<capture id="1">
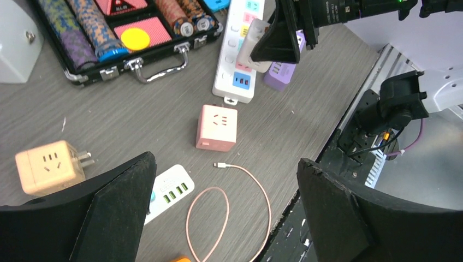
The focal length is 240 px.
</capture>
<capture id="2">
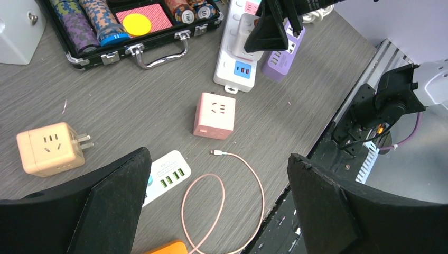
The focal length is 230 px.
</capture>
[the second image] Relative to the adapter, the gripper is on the right.
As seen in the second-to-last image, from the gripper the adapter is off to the left.
